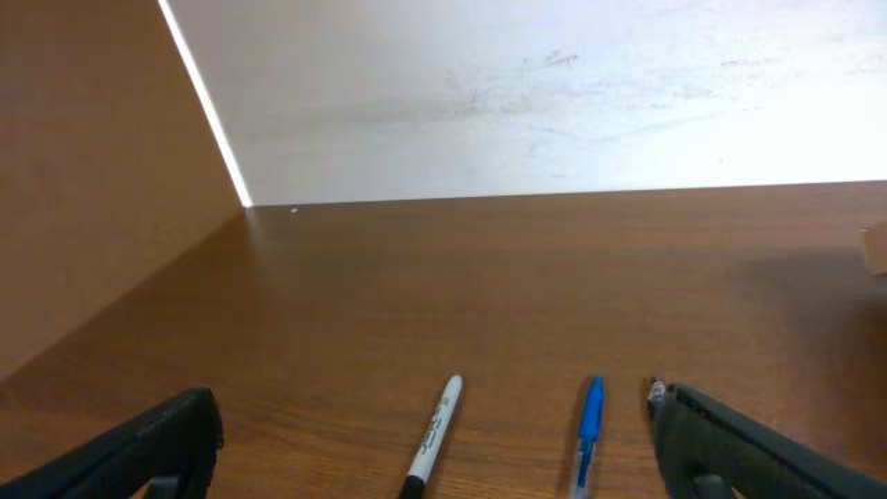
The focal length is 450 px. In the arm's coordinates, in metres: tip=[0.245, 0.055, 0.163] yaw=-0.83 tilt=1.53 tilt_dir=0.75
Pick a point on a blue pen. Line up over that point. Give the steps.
Blue pen: pixel (592, 413)
Going straight down, the gripper lands: below the picture
Gap right in the picture ≈ 0.070 m
Gap up in the picture ≈ 0.133 m
Picture right, in the arm's axes = (cos(yaw), sin(yaw)) = (cos(-0.83), sin(-0.83)) = (0.675, -0.738)
Picture up, in the arm's axes = (-sin(yaw), cos(yaw)) = (0.738, 0.675)
Move = gap right * picture right + gap up * picture up = 0.070 * (0.675, -0.738) + 0.133 * (0.738, 0.675) = (0.145, 0.038) m
Goal = tip + move = (0.245, 0.055) + (0.145, 0.038) = (0.390, 0.093) m
Distance to move = sqrt(0.145^2 + 0.038^2) = 0.150 m
Already lined up (within 0.02 m)? 0.150 >= 0.02, so no
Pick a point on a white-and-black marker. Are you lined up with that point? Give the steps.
White-and-black marker: pixel (420, 470)
Going straight down, the gripper lands: below the picture
Gap right in the picture ≈ -0.039 m
Gap up in the picture ≈ 0.106 m
Picture right, in the arm's axes = (cos(yaw), sin(yaw)) = (cos(-0.83), sin(-0.83)) = (0.675, -0.738)
Picture up, in the arm's axes = (-sin(yaw), cos(yaw)) = (0.738, 0.675)
Move = gap right * picture right + gap up * picture up = -0.039 * (0.675, -0.738) + 0.106 * (0.738, 0.675) = (0.052, 0.100) m
Goal = tip + move = (0.245, 0.055) + (0.052, 0.100) = (0.297, 0.155) m
Distance to move = sqrt(0.052^2 + 0.100^2) = 0.113 m
Lined up (within 0.02 m)? 0.113 >= 0.02, so no
